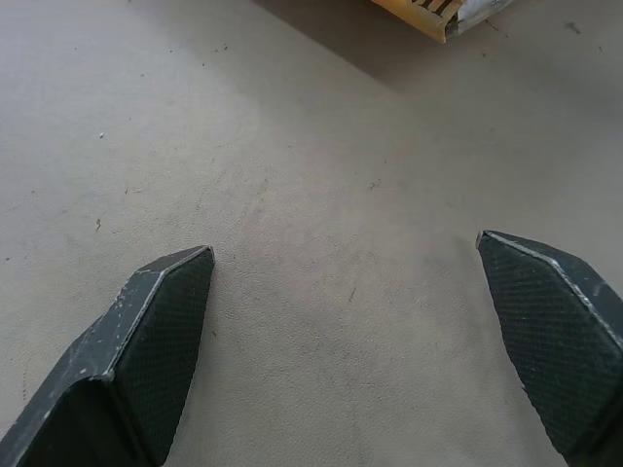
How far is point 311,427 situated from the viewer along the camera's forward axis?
89 mm

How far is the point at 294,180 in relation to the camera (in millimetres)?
118

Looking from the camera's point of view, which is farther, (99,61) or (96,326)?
(99,61)

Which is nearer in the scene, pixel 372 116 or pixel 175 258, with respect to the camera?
pixel 175 258

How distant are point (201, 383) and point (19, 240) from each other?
68 mm

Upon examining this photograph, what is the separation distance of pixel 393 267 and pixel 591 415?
5.4cm

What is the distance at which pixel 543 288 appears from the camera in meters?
0.073

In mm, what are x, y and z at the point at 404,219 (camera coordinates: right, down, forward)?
(27, -5, 112)

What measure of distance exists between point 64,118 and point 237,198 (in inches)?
2.61

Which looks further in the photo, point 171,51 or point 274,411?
point 171,51

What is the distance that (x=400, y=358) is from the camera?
96mm

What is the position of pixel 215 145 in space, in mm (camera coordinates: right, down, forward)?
(-31, -29, 122)

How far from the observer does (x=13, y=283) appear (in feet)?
0.331

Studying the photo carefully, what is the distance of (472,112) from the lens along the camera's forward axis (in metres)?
0.128

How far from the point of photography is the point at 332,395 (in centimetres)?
9.2

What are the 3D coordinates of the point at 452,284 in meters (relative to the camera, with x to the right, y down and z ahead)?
(0.038, 0.014, 0.105)

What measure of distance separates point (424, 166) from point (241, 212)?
0.058 m

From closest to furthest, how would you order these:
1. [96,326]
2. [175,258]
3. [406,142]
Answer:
1. [96,326]
2. [175,258]
3. [406,142]

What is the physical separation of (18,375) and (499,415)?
0.116 meters

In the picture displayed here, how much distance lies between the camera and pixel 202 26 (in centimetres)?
14.5

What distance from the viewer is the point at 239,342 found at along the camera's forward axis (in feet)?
0.320

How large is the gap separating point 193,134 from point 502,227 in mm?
99

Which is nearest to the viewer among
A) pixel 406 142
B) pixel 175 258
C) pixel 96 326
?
pixel 96 326
